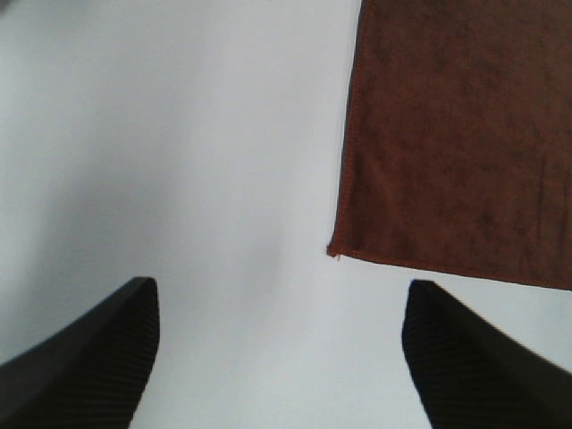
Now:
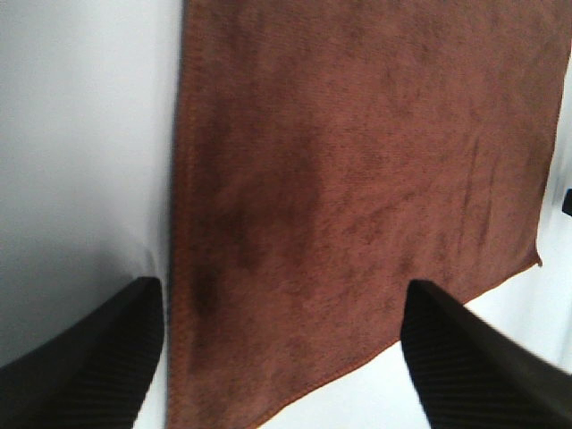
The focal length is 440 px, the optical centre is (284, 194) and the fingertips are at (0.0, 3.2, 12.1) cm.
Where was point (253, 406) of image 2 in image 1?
[380, 240]
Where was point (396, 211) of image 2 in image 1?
[476, 176]
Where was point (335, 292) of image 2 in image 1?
[432, 207]
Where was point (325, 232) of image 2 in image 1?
[425, 164]
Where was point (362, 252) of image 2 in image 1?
[451, 191]
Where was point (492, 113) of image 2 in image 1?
[555, 139]
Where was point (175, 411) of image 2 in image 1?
[341, 221]
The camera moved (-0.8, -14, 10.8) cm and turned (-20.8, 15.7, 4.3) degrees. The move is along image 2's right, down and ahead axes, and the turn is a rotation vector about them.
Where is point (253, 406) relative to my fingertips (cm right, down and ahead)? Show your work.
Same point in image 1: (380, 240)
Lens distortion: small
Corrected for the turn = (380, 240) rotated by (20.8, -15.7, -4.3) degrees = (255, 74)
Parallax in y = 74 - 406 = -332 px
Pixels from centre = 74 - 194 = -120 px
Depth = (focal length * move down - pixels from centre * move ahead) / parallax = (440 * (-14) - (-120) * 10.8) / (-332) = (-6160 - (-1296)) / (-332) = -4864 / (-332) = 14.7 cm
Right of the camera = (x - centre x) * depth / focal length = (253 - 284) * 14.7 / 440 = -1.0 cm
Down from the camera = (y - centre y) * depth / focal length = (406 - 194) * 14.7 / 440 = 7.1 cm
Offset = (right, down, depth) - fingertips = (-1.0, 7.1, 14.7) - (0.0, 3.2, 12.1) = (-1.0, 3.9, 2.6) cm
Between the fingers? no
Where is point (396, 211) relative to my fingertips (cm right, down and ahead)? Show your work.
Same point in image 1: (476, 176)
Lens distortion: small
Corrected for the turn = (476, 176) rotated by (20.8, -15.7, -4.3) degrees = (346, 3)
Parallax in y = 3 - 211 = -208 px
Pixels from centre = 3 - 194 = -191 px
Depth = (focal length * move down - pixels from centre * move ahead) / parallax = (440 * (-14) - (-191) * 10.8) / (-208) = (-6160 - (-2062.8)) / (-208) = -4097.2 / (-208) = 19.7 cm
Right of the camera = (x - centre x) * depth / focal length = (396 - 284) * 19.7 / 440 = 5.0 cm
Down from the camera = (y - centre y) * depth / focal length = (211 - 194) * 19.7 / 440 = 0.8 cm
Offset = (right, down, depth) - fingertips = (5.0, 0.8, 19.7) - (0.0, 3.2, 12.1) = (5.0, -2.4, 7.6) cm
Between the fingers? no
